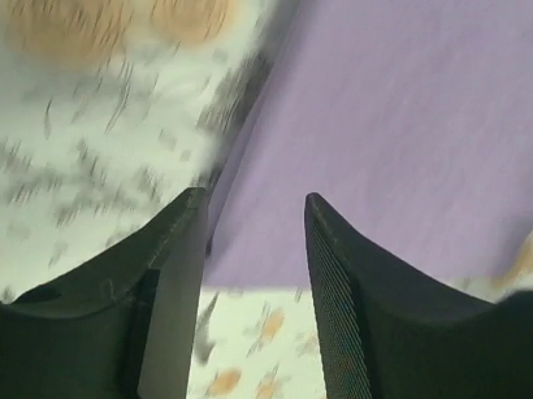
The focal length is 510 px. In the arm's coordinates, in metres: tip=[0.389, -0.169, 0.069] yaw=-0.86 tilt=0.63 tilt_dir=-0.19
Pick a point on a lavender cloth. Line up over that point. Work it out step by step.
Lavender cloth: pixel (493, 5)
Spot straight below the gripper: (179, 124)
Offset right in the image ~ 0.159 m
Offset up in the image ~ 0.027 m
Image right, in the arm's axes = (cos(yaw), sin(yaw)) = (cos(-0.86), sin(-0.86)) = (0.652, -0.758)
Image up, in the arm's axes = (-sin(yaw), cos(yaw)) = (0.758, 0.652)
Move = offset right * image right + offset up * image up = 0.159 * (0.652, -0.758) + 0.027 * (0.758, 0.652) = (0.124, -0.103) m
Goal = tip + move = (0.389, -0.169) + (0.124, -0.103) = (0.513, -0.272) m
Length of the move = sqrt(0.124**2 + (-0.103)**2) = 0.161 m
Lined up before moving (within 0.02 m)? 0.161 >= 0.02, so no
